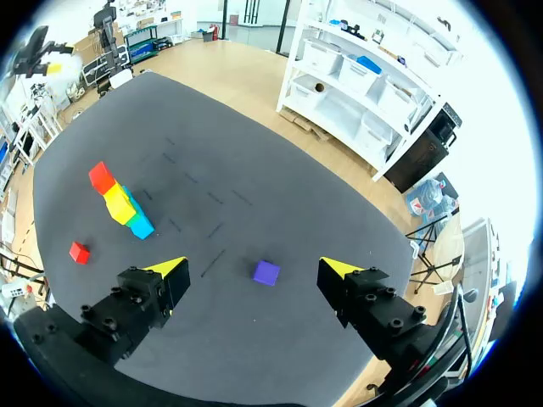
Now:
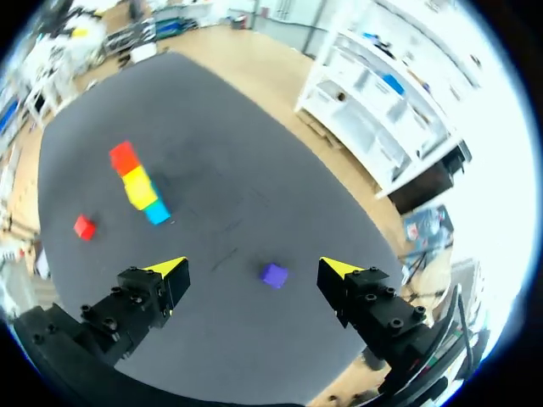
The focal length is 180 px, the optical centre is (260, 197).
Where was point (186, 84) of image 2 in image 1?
[159, 101]
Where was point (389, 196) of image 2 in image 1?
[385, 176]
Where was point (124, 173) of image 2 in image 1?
[104, 191]
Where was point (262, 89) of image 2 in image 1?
[241, 95]
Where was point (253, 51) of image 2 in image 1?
[226, 59]
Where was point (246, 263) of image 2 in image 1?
[235, 264]
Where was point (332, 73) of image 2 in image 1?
[305, 66]
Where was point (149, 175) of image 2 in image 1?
[130, 191]
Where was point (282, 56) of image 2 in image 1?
[256, 59]
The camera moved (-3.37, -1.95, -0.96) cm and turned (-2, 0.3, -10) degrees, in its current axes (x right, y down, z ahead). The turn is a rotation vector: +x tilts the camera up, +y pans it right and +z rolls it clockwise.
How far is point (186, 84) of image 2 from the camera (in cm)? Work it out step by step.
Match in image 1: (159, 101)
Lens distortion: too large to triangulate
Depth by eye ~ 42.3 cm
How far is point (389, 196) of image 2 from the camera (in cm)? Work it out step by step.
Match in image 1: (385, 176)
Lens distortion: too large to triangulate
Depth by eye ~ 139.0 cm
